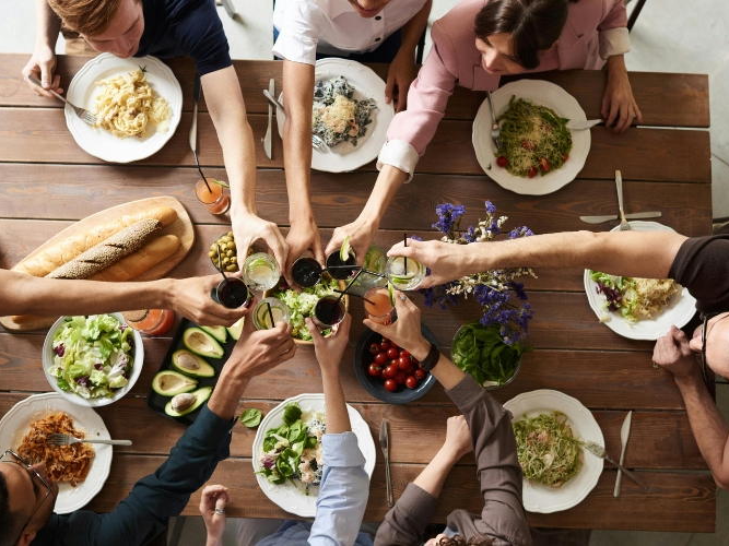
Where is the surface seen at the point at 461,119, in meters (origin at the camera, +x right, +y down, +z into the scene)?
(0.40, -0.63, 2.45)

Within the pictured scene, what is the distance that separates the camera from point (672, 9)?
3862mm

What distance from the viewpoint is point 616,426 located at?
2.32m

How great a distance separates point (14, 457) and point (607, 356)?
7.46 feet

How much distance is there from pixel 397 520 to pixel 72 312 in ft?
4.47

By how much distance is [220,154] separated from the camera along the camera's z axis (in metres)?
2.39

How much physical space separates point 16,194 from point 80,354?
2.44ft

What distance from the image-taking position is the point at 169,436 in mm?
2247

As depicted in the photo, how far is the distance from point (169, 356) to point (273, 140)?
957 millimetres

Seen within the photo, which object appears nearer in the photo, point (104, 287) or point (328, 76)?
point (104, 287)

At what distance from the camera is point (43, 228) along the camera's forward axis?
2348 mm

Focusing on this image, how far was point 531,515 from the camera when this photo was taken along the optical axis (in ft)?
7.45

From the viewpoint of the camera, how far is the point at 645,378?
7.69 feet

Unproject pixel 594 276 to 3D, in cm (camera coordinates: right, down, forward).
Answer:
(89, 1, 232)

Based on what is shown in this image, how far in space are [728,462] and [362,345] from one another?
4.61ft

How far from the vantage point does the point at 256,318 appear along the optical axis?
6.73ft

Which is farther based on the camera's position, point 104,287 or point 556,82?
point 556,82

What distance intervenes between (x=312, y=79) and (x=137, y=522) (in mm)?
1749

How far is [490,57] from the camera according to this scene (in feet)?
6.84

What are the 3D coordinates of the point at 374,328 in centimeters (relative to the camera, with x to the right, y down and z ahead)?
(3, 20, 209)
